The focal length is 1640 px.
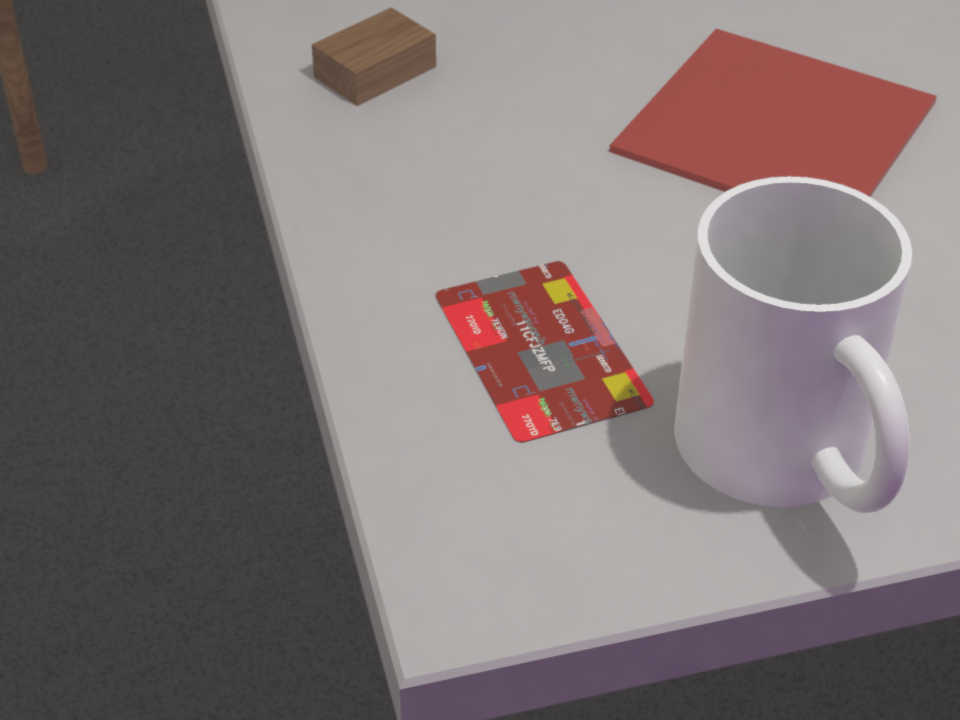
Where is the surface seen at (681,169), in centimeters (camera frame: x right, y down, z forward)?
(8.4, -7.9, 68.1)

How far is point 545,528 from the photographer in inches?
21.40

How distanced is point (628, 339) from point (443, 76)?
0.189m

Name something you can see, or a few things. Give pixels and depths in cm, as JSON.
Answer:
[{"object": "mug", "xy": [790, 360], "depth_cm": 50.5}, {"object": "tile", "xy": [772, 119], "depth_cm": 70.7}]

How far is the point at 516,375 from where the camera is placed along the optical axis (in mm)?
595

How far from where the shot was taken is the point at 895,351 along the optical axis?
23.88 inches

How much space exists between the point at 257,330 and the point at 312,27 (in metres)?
0.973

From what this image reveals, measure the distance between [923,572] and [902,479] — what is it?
5.2 cm

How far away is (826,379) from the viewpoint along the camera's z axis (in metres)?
0.511

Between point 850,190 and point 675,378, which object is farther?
point 675,378

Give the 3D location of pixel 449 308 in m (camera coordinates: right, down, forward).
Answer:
(-0.012, -0.020, 0.622)

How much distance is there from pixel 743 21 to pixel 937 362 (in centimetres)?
23.7

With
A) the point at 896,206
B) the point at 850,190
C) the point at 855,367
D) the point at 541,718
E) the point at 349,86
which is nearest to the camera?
the point at 855,367

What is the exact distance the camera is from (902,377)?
0.596 metres

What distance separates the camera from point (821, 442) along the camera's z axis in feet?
1.742

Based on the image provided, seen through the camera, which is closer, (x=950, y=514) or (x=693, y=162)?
(x=950, y=514)

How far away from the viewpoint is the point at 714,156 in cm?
68.8

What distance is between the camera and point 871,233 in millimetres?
533
